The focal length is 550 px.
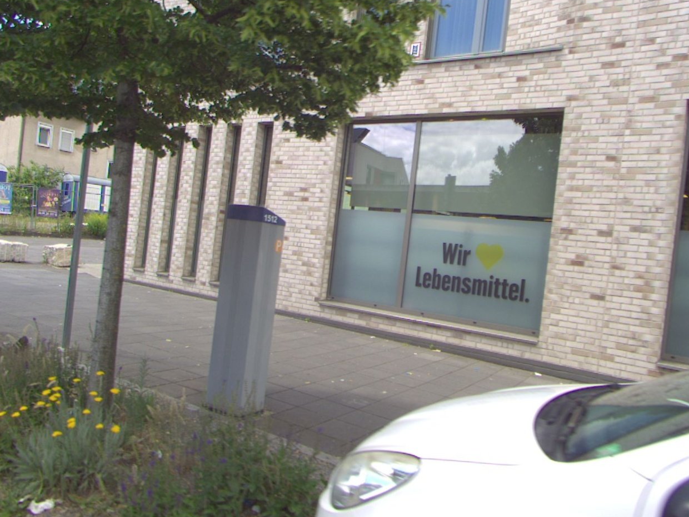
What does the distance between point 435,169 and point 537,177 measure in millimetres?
1729

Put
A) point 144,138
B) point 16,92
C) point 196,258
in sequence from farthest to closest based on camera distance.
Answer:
point 196,258, point 144,138, point 16,92

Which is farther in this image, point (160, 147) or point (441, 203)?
point (441, 203)

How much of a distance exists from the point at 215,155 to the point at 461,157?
17.6ft

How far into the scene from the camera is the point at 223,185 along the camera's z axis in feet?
38.1

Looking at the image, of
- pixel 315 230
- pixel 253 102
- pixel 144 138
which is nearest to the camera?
pixel 253 102

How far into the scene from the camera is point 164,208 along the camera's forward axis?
12.6 meters

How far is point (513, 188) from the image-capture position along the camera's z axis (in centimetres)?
862

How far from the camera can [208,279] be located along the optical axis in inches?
458

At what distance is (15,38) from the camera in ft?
10.1

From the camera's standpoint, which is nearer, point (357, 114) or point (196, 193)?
point (357, 114)

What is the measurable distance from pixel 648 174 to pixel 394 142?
4.26 metres

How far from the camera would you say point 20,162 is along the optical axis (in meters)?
38.0

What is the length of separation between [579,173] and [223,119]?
196 inches

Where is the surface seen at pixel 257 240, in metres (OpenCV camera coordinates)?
(-0.70, -0.14, 4.45)

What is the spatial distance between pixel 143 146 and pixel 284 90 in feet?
3.89

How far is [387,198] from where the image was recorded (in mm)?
9895

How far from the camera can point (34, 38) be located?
9.89 ft

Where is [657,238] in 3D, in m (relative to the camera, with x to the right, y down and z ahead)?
(4.01, -0.24, 6.94)

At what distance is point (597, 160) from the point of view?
7429 mm

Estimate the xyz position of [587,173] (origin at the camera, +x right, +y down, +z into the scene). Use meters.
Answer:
(3.35, -1.13, 7.49)

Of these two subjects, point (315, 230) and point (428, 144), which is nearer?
point (428, 144)

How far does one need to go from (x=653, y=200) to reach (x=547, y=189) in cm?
163
